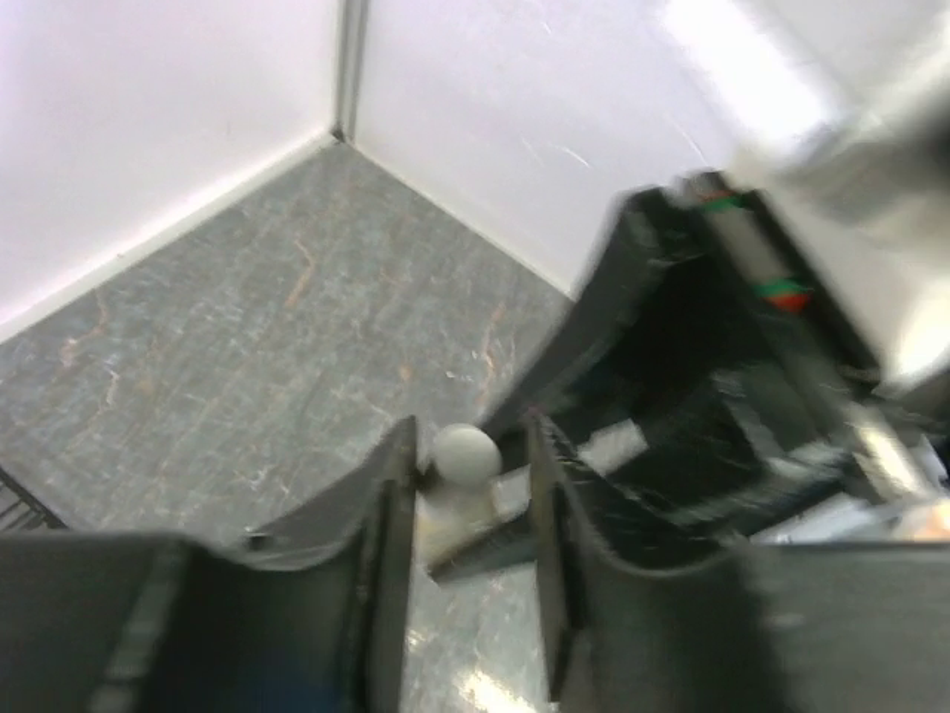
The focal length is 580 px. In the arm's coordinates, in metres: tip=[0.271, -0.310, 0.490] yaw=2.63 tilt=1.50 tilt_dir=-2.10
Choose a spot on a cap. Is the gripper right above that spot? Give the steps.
Cap: at (465, 453)
Spot straight below the gripper: (477, 431)
Error right in the picture ≈ -0.004 m
Error up in the picture ≈ -0.011 m
Picture right, in the arm's axes = (cos(yaw), sin(yaw)) = (cos(2.63), sin(2.63)) = (-0.872, 0.490)
Picture up, in the arm's axes = (-sin(yaw), cos(yaw)) = (-0.490, -0.872)
Move = error right × picture right + error up × picture up = -0.004 × (-0.872, 0.490) + (-0.011) × (-0.490, -0.872) = (0.009, 0.008) m
New position = tip + move = (0.271, -0.310) + (0.009, 0.008) = (0.280, -0.302) m
Distance to move = √(0.009² + 0.008²) = 0.012 m
Lined up (within 0.02 m)? 0.012 < 0.02, so yes
